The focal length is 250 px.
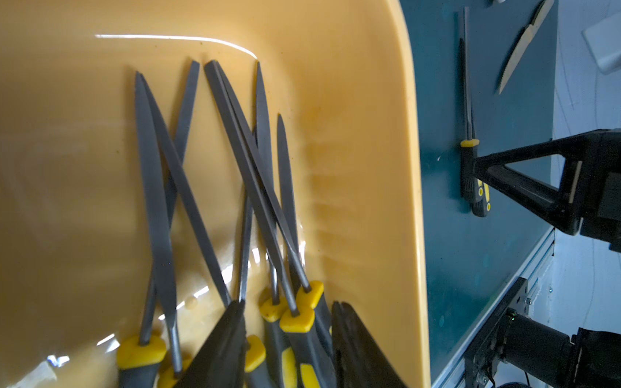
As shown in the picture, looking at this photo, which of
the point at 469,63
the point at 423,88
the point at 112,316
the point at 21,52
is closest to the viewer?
the point at 21,52

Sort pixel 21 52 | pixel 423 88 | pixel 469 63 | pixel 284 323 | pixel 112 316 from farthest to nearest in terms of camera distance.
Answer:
pixel 469 63, pixel 423 88, pixel 284 323, pixel 112 316, pixel 21 52

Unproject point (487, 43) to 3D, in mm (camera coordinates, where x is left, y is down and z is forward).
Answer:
(-187, -150, 266)

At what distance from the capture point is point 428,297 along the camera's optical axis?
0.247m

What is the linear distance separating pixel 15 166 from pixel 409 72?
5.09 inches

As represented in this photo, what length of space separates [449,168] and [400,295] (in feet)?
0.579

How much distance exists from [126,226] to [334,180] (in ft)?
0.292

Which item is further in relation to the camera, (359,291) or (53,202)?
(359,291)

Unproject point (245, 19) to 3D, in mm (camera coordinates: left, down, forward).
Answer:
(27, -68, 97)

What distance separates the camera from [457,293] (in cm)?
28.5

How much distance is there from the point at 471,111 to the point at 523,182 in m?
0.079

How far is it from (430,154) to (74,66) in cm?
23.3

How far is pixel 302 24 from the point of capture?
0.093 metres

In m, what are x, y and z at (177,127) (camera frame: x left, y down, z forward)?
(0.054, -0.026, 0.095)

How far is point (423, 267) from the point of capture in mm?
102

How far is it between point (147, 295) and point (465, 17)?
0.312 metres

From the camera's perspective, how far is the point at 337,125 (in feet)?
0.356

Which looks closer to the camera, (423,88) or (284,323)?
(284,323)

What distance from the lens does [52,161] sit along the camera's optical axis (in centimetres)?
7.5

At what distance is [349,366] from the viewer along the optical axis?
0.077 metres

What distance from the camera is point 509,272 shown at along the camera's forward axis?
1.280ft

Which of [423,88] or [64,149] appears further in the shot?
[423,88]

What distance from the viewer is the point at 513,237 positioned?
0.381 metres
